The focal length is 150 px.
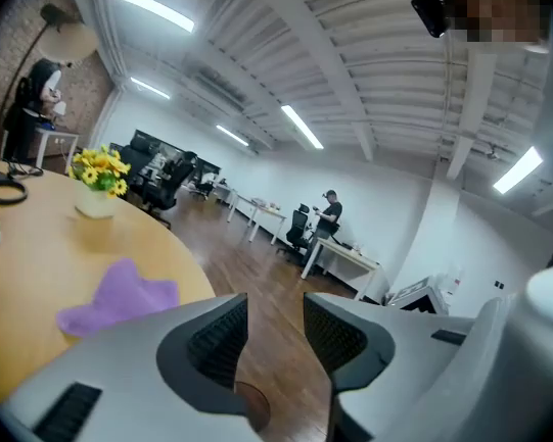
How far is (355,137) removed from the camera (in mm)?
2764

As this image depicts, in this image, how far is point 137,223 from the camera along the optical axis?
388 millimetres

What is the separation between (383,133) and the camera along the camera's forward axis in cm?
221.8

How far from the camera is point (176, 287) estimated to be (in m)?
0.261

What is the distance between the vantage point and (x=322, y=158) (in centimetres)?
358.2

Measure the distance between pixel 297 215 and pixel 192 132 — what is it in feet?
13.700

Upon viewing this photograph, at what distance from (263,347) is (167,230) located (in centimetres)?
100.5

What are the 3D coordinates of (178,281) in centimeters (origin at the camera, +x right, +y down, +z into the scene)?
(-20.7, 12.9, 28.6)

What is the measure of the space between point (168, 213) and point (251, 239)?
1.653 metres

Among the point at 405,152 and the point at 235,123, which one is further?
the point at 235,123

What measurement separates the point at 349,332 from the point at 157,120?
570.0 cm

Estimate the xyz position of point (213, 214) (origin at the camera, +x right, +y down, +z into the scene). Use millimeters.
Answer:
(-1614, -149, 3775)

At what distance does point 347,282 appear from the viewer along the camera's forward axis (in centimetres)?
279.7

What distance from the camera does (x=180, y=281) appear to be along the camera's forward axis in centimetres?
29.0

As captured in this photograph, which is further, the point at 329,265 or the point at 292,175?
the point at 292,175

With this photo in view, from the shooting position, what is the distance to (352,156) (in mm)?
3082

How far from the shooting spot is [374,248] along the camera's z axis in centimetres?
256.3

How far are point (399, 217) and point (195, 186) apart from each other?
19.169ft

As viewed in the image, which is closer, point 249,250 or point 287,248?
point 249,250

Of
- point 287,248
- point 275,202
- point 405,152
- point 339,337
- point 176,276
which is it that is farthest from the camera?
point 275,202

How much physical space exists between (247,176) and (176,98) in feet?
11.191

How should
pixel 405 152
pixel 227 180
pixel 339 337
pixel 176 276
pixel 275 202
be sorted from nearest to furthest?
1. pixel 339 337
2. pixel 176 276
3. pixel 405 152
4. pixel 275 202
5. pixel 227 180

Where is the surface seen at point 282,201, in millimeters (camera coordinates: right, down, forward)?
(167, -532, 4187)
